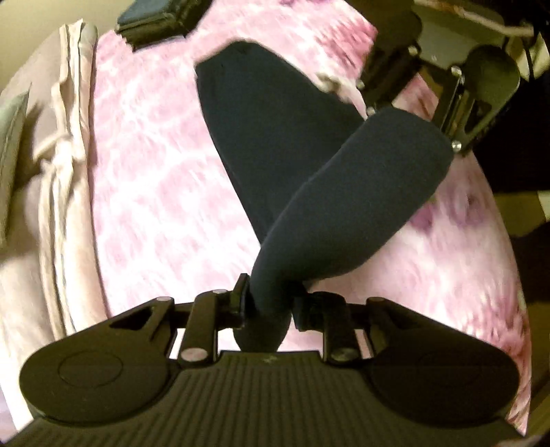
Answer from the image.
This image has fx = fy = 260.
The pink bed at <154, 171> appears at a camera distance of 44.8 centimeters.
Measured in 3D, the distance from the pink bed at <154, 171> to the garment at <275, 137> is 24.3 centimeters.
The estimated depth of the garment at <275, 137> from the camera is 39.8 centimeters.
